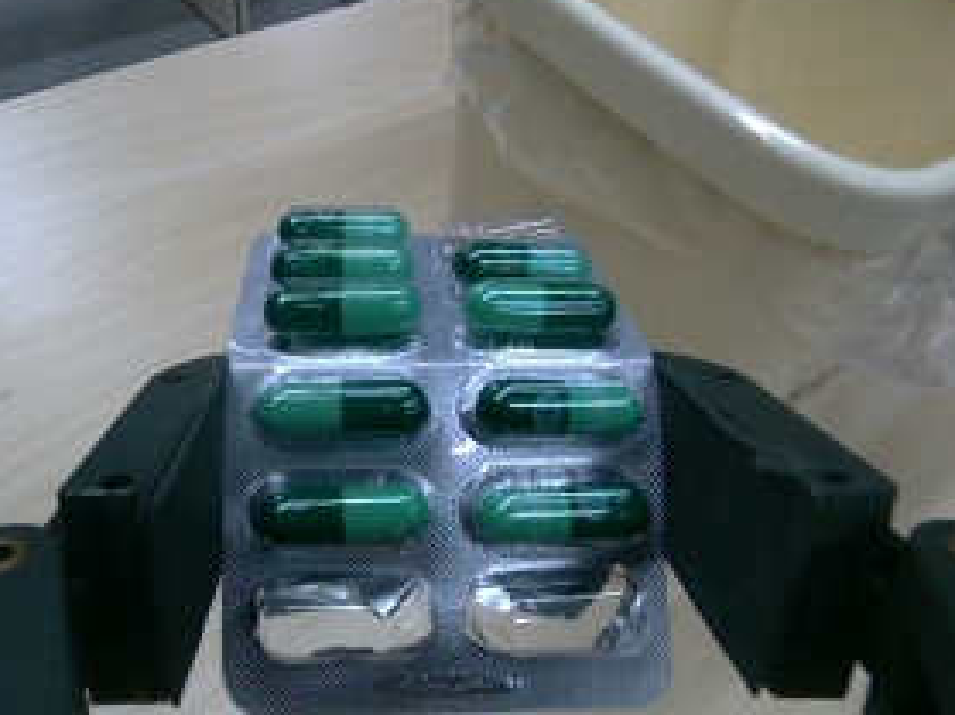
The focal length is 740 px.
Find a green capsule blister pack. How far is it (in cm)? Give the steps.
Position in the image: (443, 579)
Edges: (227, 460), (658, 460)
Size in the image = 658 − 227 = 431 px
Actual size ≈ 5.4 cm
Distance = focal length × actual size ÷ size in the image = 740 × 5.4 ÷ 431 = 9.3 cm
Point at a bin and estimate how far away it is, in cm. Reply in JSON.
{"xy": [751, 189], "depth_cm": 16.5}
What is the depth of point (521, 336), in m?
0.101
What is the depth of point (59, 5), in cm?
180.8
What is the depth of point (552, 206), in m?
0.228
